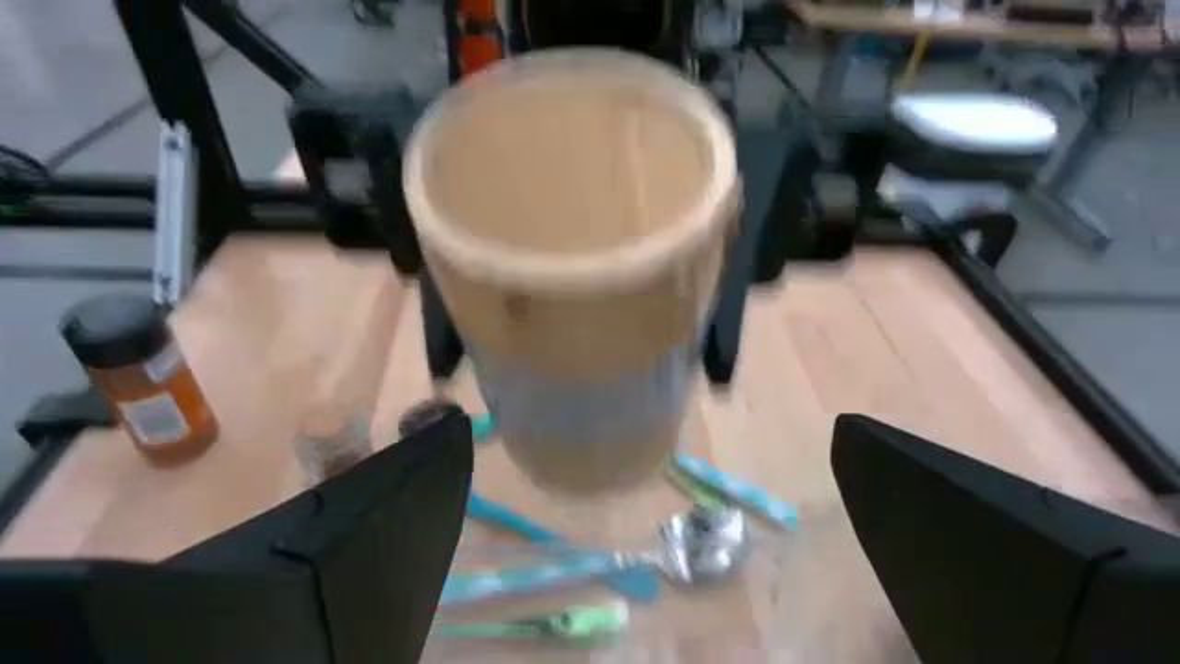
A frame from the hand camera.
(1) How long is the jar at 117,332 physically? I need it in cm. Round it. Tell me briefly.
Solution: Somewhere around 11 cm.
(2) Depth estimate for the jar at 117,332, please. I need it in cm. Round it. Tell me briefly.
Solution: The jar at 117,332 sits about 32 cm away.
